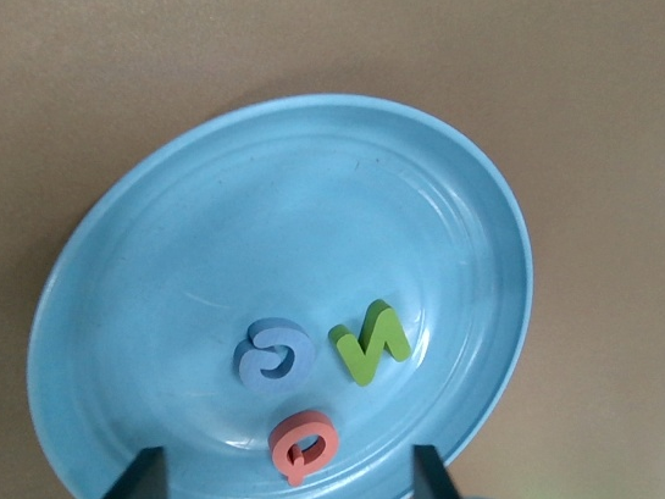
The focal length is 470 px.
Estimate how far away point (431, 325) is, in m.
0.216
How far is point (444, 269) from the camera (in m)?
0.206
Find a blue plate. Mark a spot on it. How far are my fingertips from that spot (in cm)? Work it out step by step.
Where the fingertips would meet: pixel (288, 459), depth ≈ 16.4 cm
Blue plate: pixel (172, 273), depth ≈ 16.7 cm
Forward = object depth − fingertip depth = 16.7 − 16.4 = 0.3 cm
Right of the fingertips ≈ -4.1 cm
Down from the fingertips ≈ -6.5 cm
Total distance = √(forward² + right² + down²) = √(0.3² + (-4.1)² + (-6.5)²) = 7.7 cm
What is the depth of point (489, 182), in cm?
17.3
